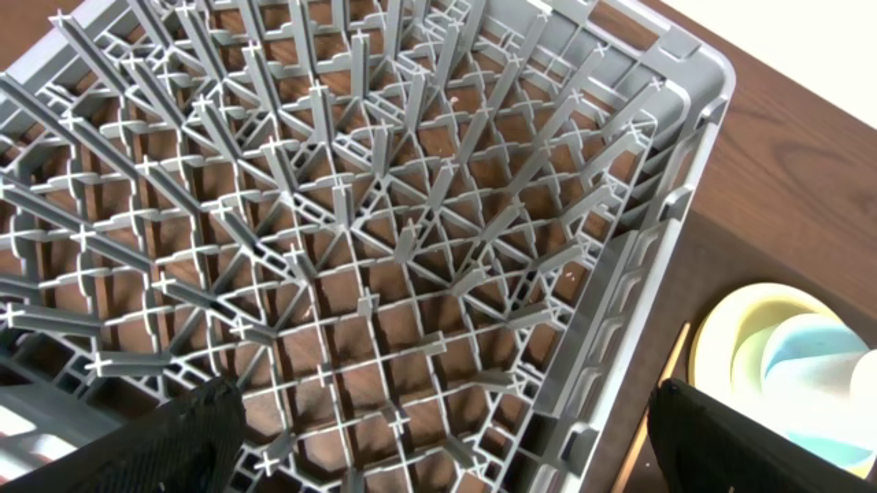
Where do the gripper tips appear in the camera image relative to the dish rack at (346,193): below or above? below
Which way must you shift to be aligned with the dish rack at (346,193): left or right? left
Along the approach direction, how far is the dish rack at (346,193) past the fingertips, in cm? 20.8 cm
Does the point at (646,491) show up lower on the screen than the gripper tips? yes
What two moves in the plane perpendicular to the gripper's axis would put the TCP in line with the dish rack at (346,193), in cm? left: 6.3 cm and down: 2.5 cm
